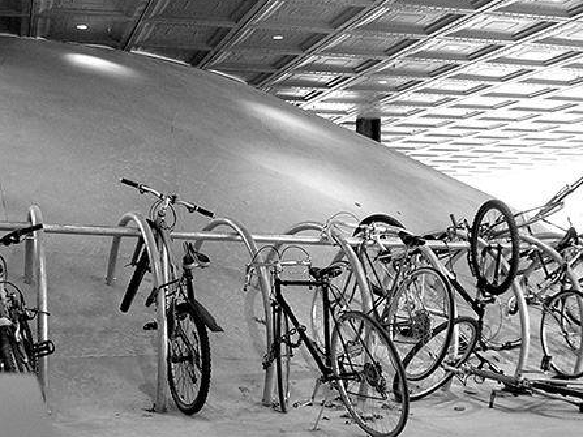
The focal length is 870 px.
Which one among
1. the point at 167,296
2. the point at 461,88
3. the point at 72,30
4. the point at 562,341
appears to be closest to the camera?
the point at 167,296

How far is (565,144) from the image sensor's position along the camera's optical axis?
2320 cm

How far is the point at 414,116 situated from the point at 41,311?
1505cm

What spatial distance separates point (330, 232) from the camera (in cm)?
615

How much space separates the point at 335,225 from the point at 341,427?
173 cm

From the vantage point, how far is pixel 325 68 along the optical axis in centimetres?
1483

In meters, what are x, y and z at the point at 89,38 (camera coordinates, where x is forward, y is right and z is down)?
(12.96, -2.99, -2.66)

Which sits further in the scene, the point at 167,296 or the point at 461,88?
the point at 461,88

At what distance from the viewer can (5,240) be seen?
5016mm

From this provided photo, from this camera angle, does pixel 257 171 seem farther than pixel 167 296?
Yes

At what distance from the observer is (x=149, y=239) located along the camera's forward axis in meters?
5.63

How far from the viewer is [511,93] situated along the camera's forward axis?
16.7m

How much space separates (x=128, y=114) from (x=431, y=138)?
12.8 metres

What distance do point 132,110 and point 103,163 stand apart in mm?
1927

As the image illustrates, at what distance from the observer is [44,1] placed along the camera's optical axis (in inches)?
443

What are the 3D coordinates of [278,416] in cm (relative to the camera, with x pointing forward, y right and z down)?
(534, -8, 122)

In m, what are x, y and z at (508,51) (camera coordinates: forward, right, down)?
(13.53, 3.29, -2.54)

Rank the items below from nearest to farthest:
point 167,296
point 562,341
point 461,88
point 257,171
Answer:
1. point 167,296
2. point 562,341
3. point 257,171
4. point 461,88

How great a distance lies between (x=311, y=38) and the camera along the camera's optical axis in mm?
12958

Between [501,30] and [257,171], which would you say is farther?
[501,30]

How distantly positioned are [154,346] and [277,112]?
778 centimetres

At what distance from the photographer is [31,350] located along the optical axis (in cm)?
469

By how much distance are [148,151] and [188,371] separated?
16.3ft
